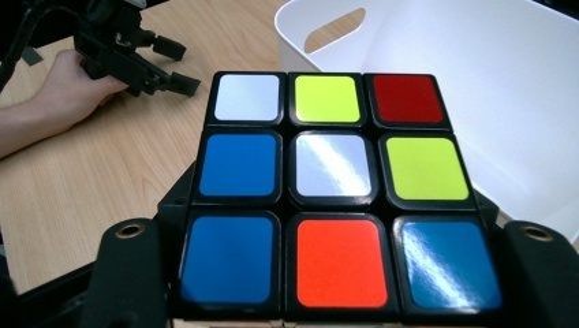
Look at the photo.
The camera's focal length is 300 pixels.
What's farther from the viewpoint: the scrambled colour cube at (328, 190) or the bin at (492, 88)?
the bin
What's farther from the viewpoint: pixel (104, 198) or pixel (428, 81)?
pixel (104, 198)
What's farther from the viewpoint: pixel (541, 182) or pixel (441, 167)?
pixel (541, 182)
